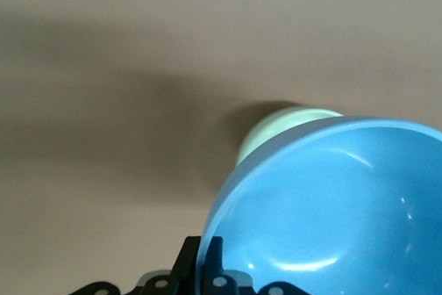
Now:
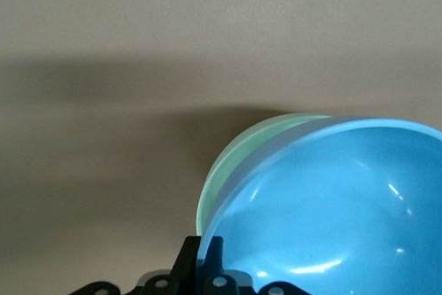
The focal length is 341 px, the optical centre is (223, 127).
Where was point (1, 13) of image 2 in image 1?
[119, 14]
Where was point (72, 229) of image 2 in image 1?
[136, 171]
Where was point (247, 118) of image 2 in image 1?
[271, 106]
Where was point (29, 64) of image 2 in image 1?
[131, 51]
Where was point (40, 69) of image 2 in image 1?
[138, 55]
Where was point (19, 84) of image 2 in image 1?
[121, 64]
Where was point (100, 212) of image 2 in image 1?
[158, 161]
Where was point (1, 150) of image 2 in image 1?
[98, 109]
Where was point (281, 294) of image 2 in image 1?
on the gripper
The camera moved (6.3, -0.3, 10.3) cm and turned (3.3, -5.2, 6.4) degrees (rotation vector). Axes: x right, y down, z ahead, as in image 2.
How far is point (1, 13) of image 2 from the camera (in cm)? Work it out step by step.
In image 1: (119, 14)
Lens distortion: small
Corrected for the turn = (119, 14) rotated by (-3.3, 5.2, -6.4) degrees = (143, 48)
Parallax in x = 143 - 1 = 142 px
Pixels from centre = 143 - 223 = -80 px
Depth = (focal length * move right - pixels from centre * move ahead) / parallax = (341 * 6.3 - (-80) * 10.3) / 142 = (2148.3 - (-824)) / 142 = 2972.3 / 142 = 20.9 cm
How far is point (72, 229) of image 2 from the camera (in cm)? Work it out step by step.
In image 1: (136, 171)
Lens distortion: small
Corrected for the turn = (136, 171) rotated by (-3.3, 5.2, -6.4) degrees = (174, 198)
Parallax in x = 174 - 72 = 102 px
Pixels from centre = 174 - 223 = -49 px
Depth = (focal length * move right - pixels from centre * move ahead) / parallax = (341 * 6.3 - (-49) * 10.3) / 102 = (2148.3 - (-504.7)) / 102 = 2653 / 102 = 26.0 cm
